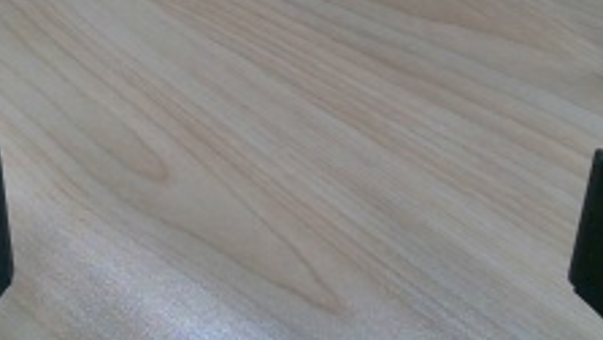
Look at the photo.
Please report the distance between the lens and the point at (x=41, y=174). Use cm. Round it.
10 centimeters
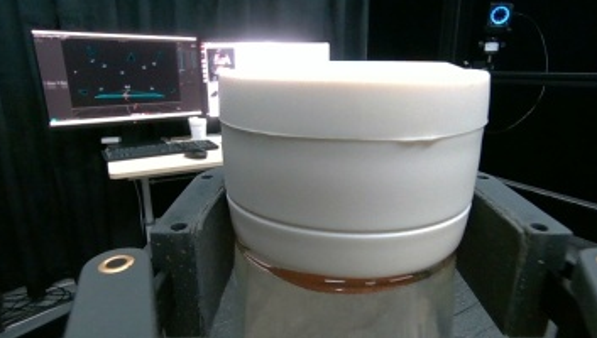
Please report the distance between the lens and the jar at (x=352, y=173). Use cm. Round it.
6 centimeters
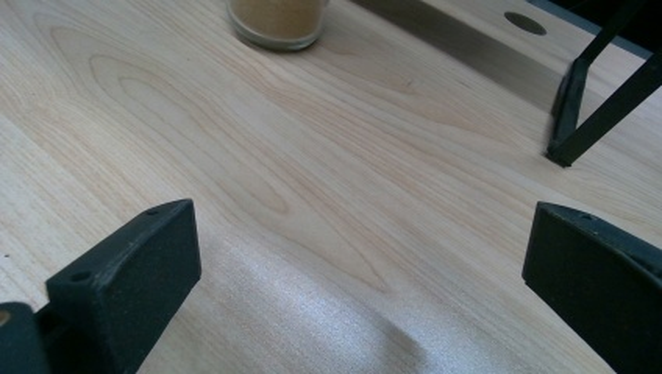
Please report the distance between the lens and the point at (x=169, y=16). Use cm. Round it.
16 centimeters
